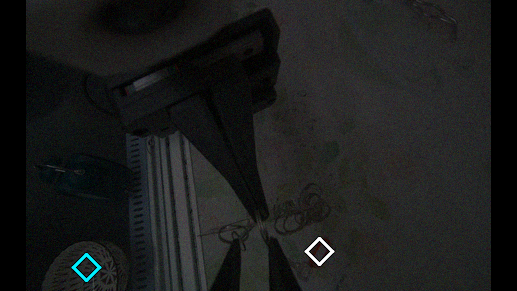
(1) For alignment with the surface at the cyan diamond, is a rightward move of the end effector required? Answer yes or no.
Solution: no
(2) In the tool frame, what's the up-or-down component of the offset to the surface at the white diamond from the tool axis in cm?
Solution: down 17cm
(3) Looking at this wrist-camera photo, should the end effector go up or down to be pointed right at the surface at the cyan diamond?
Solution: down
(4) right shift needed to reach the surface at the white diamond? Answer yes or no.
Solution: yes
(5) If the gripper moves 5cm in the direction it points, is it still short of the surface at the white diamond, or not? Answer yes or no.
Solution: yes
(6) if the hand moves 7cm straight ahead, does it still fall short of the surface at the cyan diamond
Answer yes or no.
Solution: yes
